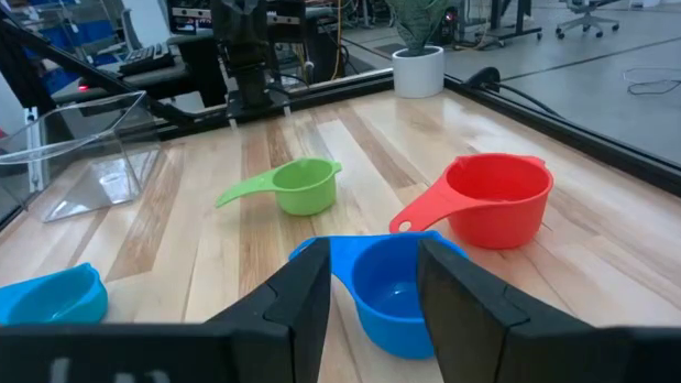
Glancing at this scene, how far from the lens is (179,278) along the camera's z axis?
1.057 feet

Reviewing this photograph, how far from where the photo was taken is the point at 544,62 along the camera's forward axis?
325.7 cm

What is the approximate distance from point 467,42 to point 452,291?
4557mm

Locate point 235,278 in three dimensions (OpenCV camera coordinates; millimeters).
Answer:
(-92, 77, 310)

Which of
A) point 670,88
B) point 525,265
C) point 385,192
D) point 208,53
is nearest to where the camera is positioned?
point 525,265

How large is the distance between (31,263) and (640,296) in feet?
1.825

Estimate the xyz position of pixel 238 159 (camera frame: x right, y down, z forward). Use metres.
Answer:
(-0.153, -0.048, 0.530)

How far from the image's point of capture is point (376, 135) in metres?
0.518

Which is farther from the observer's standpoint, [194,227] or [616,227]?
[194,227]

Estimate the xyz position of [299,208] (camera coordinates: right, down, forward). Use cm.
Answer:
(-4.2, 1.8, 36.6)

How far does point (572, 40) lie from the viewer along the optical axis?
12.149 ft

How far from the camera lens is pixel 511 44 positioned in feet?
12.943

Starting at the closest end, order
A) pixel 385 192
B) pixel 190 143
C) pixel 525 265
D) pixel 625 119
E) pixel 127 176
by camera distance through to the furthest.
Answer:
1. pixel 525 265
2. pixel 385 192
3. pixel 127 176
4. pixel 190 143
5. pixel 625 119

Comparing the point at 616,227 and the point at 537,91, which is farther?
the point at 537,91

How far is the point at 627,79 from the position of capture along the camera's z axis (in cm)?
267.3

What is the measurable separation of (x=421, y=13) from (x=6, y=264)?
0.687 m

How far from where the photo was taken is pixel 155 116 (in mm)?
663

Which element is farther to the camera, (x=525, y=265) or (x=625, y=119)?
(x=625, y=119)

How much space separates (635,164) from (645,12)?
5.361 meters

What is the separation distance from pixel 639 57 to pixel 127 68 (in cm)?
388.1

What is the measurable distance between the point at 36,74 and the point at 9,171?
10.99 inches

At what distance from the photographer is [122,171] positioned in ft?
1.527

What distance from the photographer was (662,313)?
21.8cm
